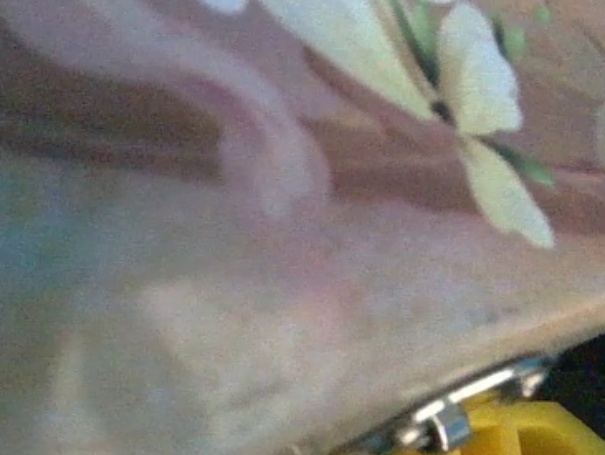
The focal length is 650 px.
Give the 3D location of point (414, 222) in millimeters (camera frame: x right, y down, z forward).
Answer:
(12, -1, 72)

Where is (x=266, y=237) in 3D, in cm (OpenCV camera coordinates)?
(-0.4, 0.1, 6.2)

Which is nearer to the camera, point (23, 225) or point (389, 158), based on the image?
point (23, 225)

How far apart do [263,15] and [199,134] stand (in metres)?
0.016

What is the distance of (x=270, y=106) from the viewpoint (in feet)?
0.216

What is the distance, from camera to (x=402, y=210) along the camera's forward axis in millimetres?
71

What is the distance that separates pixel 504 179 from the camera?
80mm

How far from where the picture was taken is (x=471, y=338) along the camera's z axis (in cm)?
7.1

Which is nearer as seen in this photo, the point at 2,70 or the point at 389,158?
the point at 2,70

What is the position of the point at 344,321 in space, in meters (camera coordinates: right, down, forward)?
(0.004, 0.009, 0.064)

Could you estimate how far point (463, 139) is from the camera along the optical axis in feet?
0.258

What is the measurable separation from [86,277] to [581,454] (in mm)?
97

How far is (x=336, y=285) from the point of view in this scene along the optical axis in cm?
6.5

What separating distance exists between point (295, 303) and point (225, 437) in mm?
14

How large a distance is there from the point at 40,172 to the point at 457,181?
4.6 cm

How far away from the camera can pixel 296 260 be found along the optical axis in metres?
0.063

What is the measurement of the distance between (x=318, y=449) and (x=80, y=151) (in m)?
0.037

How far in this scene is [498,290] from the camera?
0.244 ft

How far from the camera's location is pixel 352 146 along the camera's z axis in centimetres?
7.0

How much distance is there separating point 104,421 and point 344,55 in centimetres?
4.6
